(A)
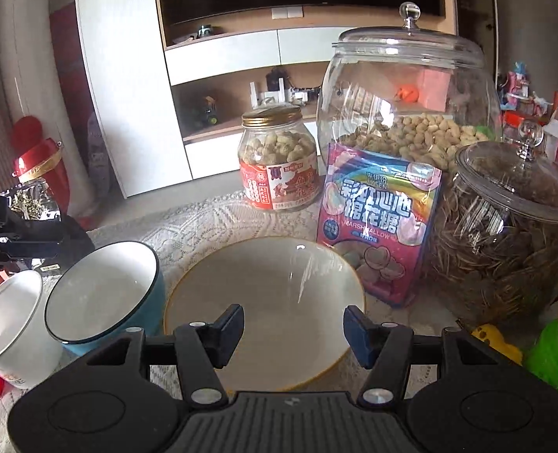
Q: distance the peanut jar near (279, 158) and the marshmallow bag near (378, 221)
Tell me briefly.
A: 17.9 cm or so.
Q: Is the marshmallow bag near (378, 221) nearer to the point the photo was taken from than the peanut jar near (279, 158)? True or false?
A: true
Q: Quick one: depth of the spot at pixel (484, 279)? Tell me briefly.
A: 18.5 cm or so.
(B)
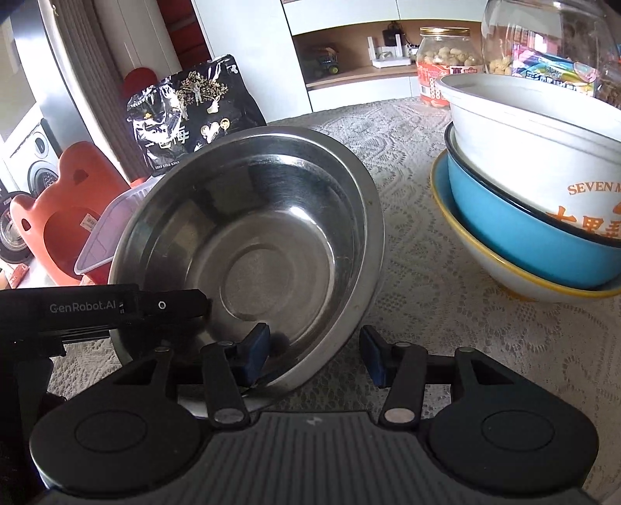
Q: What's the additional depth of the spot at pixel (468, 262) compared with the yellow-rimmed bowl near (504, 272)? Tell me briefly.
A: Just about 8.0 cm.
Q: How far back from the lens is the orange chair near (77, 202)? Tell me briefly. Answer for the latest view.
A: 45.6 cm from the camera.
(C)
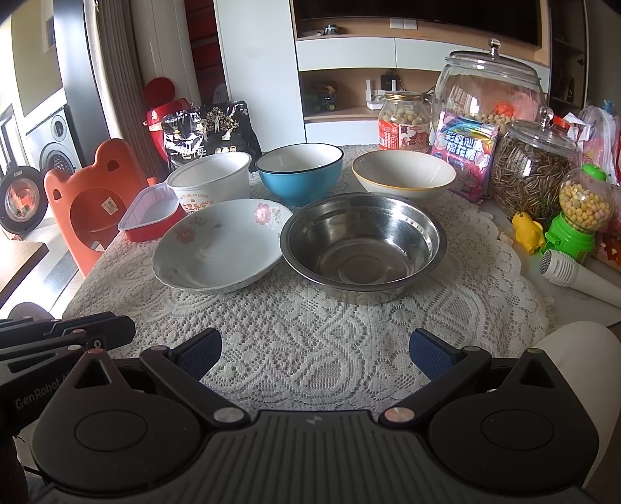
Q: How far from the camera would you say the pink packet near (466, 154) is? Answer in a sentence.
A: The camera is 42.5 cm from the pink packet near (466, 154).
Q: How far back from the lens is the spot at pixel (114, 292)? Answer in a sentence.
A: I'd estimate 34.0 cm.
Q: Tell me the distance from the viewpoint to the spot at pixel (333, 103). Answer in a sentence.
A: That's 169.8 cm.
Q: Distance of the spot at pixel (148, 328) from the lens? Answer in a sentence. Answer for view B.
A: The depth is 14.5 cm.
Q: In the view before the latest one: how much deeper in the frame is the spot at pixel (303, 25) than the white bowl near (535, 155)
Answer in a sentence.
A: My estimate is 105.8 cm.
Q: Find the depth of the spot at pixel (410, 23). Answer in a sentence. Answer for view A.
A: The depth is 29.4 cm.
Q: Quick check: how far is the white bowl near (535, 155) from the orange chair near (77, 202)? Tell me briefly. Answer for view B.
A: Roughly 70.3 cm.
